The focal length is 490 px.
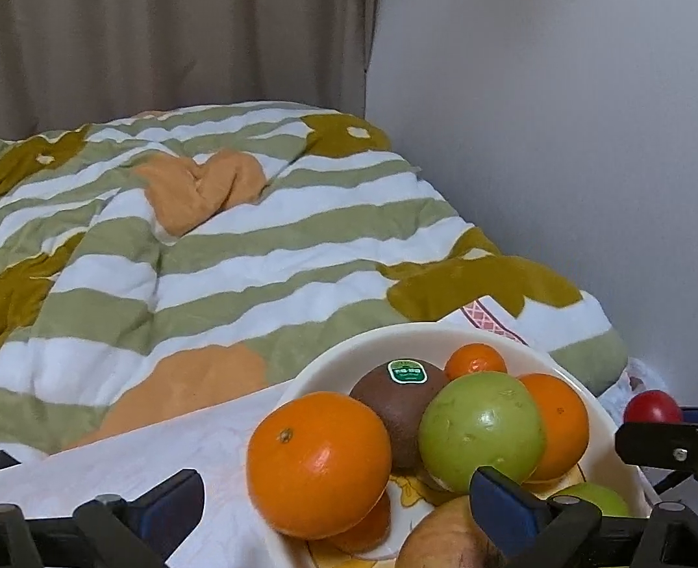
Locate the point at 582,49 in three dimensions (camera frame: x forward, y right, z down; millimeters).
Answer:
(650, 366, -390)

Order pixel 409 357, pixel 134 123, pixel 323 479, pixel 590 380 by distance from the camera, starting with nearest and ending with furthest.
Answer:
pixel 323 479, pixel 409 357, pixel 590 380, pixel 134 123

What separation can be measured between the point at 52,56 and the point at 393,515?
124.6cm

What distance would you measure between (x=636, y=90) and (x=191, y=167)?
0.721 metres

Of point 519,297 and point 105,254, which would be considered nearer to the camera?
point 519,297

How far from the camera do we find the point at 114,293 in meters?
0.529

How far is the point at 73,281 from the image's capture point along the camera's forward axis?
51.5 cm

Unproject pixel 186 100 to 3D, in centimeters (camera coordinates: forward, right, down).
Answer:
(118.8, -42.5, -50.5)

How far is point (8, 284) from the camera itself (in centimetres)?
53.1

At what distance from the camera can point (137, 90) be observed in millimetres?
1100

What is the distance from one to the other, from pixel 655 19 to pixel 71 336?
33.59 inches

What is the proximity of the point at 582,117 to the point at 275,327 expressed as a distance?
0.587 metres

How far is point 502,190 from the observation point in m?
0.904

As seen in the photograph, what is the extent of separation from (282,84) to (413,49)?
0.434 m

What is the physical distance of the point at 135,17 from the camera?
38.00 inches

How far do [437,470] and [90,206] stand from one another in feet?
2.294

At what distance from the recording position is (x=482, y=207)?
96.8cm

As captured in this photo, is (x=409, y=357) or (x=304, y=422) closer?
(x=304, y=422)

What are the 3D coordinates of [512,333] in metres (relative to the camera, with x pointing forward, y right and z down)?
(0.340, 0.119, 0.034)

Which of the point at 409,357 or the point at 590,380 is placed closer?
the point at 409,357

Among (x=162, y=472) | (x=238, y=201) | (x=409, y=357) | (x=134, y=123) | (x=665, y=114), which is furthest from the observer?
(x=134, y=123)

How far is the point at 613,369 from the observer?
0.487 metres

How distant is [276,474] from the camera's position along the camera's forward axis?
161 millimetres
